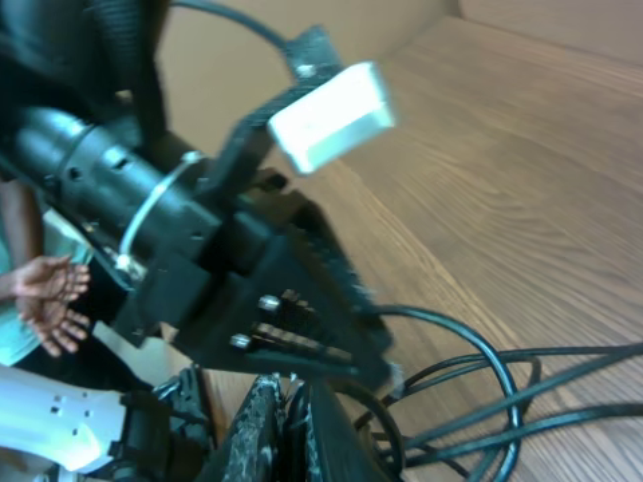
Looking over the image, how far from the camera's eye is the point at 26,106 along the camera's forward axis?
166 mm

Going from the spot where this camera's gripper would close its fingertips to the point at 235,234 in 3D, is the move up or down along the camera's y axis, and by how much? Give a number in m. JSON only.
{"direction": "up", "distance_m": 0.037}

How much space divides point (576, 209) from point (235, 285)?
48.5cm

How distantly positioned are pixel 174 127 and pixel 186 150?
0.743 metres

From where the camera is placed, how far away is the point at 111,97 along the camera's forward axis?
0.164 metres

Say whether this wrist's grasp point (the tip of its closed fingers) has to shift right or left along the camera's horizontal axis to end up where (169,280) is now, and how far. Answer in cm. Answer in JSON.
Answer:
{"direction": "left", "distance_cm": 5.0}

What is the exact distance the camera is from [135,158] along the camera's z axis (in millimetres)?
167

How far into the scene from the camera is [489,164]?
0.620m

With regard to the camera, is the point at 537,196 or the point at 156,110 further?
the point at 537,196

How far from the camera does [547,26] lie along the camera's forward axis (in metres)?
0.697

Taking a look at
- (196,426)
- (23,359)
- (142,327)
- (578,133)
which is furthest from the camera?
(23,359)

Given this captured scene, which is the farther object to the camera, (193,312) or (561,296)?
(561,296)

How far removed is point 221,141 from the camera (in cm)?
91.1

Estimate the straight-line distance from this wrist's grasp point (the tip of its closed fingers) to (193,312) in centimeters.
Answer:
8.2

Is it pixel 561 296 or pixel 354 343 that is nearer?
pixel 354 343

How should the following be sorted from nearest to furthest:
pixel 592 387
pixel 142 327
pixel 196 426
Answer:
1. pixel 142 327
2. pixel 592 387
3. pixel 196 426

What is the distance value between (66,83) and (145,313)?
8.8 cm

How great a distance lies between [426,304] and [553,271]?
0.143 m

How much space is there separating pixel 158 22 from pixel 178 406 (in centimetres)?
55.2

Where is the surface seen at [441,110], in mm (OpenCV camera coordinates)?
(201, -221, 740)

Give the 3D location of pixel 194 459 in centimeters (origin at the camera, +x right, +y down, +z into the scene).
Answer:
(-14.4, 24.8, 48.6)

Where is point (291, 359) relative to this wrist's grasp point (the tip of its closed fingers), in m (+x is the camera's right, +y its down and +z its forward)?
(-0.009, 0.015, 0.087)

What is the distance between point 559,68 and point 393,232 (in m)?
0.360

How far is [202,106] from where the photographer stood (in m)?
0.856

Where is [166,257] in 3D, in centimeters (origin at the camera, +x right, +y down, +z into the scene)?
(-5.4, 0.6, 15.0)

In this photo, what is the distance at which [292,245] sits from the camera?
157 millimetres

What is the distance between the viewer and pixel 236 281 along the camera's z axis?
0.162m
